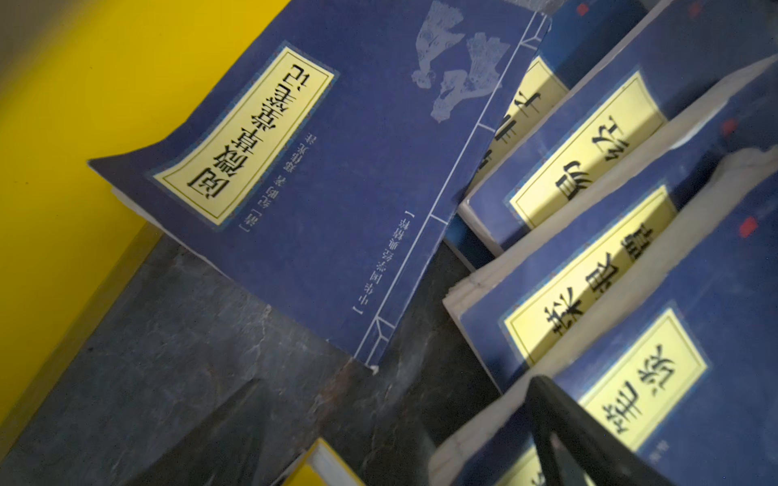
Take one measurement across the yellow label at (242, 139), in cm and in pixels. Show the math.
True size: about 8.8 cm
Edge pixels: (185, 202), (313, 62)
Size in the image = sqrt((313 - 185)^2 + (202 - 62)^2) = 190 px
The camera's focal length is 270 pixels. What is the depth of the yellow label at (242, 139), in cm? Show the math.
Distance = focal length * true size / size in the image = 270 * 8.8 / 190 = 12.5 cm
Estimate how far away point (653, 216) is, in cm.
11.4
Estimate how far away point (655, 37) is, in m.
0.134
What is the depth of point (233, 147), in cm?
12.7
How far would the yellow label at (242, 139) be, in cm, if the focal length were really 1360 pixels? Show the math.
Distance = focal length * true size / size in the image = 1360 * 8.8 / 190 = 63.0 cm
